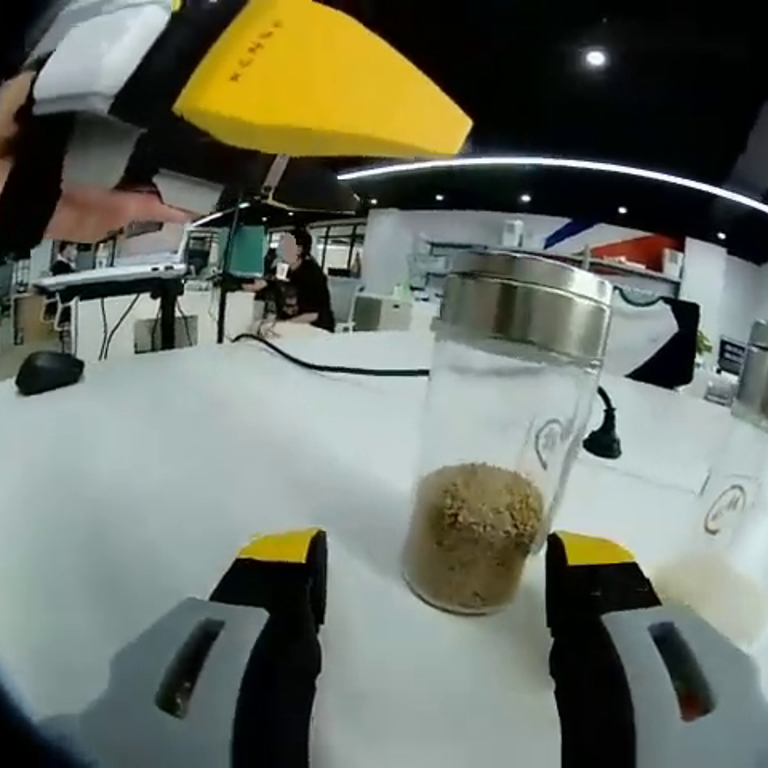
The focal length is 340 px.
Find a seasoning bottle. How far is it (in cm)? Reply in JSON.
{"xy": [524, 320], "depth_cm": 8.1}
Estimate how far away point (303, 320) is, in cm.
200.0
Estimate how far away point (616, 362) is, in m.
0.855
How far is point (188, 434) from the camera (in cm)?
19.4
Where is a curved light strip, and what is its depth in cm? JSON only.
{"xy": [527, 160], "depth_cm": 297.0}
